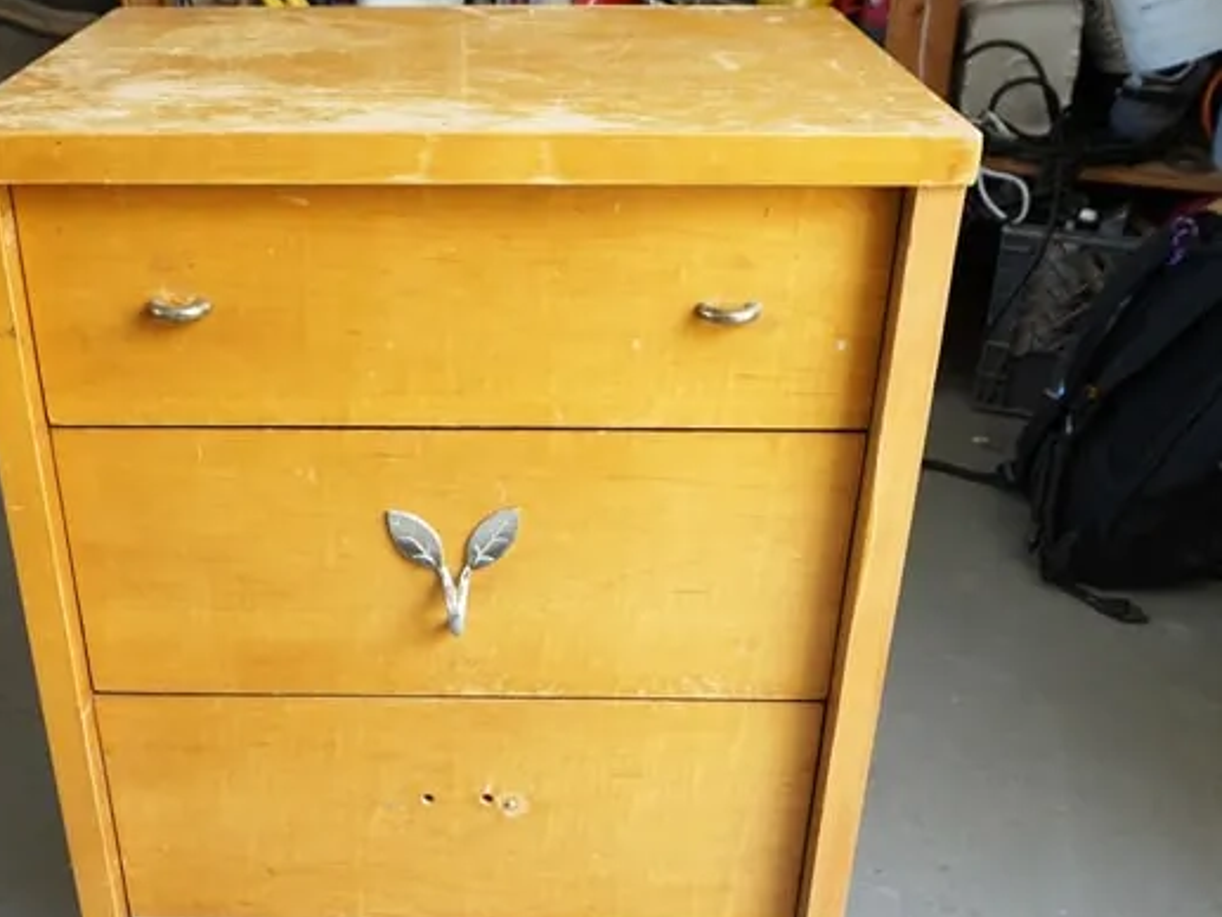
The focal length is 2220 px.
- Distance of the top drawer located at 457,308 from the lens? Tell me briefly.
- Roughly 4.1 ft.
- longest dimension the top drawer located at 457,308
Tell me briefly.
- I make the top drawer located at 457,308 about 1.6 ft.
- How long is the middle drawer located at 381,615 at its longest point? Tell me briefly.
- Maybe 1.5 ft.
